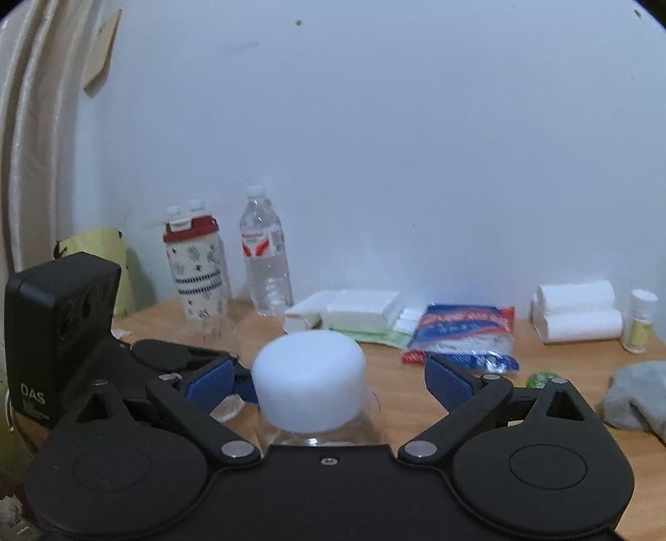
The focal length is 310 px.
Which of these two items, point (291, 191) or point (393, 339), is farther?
point (291, 191)

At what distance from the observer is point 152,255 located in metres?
0.789

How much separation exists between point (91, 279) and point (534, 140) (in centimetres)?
47.1

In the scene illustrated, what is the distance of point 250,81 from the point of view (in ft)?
1.559

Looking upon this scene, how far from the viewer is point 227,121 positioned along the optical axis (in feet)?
1.726

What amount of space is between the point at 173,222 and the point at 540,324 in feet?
1.699

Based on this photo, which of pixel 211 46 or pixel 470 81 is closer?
pixel 470 81

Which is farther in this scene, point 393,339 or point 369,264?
point 369,264

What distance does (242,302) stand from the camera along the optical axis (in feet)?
2.096

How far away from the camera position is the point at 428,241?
1.399 ft

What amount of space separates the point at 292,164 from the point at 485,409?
49.5 centimetres

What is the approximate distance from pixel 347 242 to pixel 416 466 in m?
0.451

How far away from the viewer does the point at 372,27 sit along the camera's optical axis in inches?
13.67

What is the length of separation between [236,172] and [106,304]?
1.555ft

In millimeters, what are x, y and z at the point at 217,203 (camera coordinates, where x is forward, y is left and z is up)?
(600, 233, 181)

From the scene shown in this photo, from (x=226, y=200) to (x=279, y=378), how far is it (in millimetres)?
534

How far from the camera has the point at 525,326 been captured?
363 millimetres

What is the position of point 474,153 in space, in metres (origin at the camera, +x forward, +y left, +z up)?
(0.355, -0.196, 0.184)

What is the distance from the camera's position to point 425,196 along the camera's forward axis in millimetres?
407

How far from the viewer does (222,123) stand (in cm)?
53.4

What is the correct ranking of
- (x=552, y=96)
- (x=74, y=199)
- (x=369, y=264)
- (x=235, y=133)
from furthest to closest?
(x=74, y=199) → (x=235, y=133) → (x=369, y=264) → (x=552, y=96)

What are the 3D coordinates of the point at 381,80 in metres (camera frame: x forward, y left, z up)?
(0.377, -0.077, 0.308)

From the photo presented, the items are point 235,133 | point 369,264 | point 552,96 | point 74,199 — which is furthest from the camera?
point 74,199
